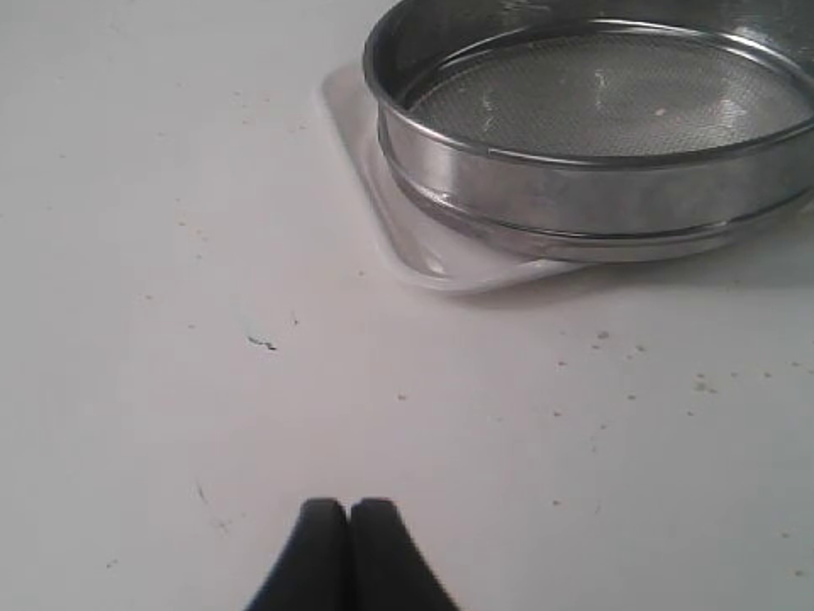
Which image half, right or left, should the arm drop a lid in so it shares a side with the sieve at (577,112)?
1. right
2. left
1
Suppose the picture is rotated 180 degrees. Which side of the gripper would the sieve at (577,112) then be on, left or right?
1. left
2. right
1
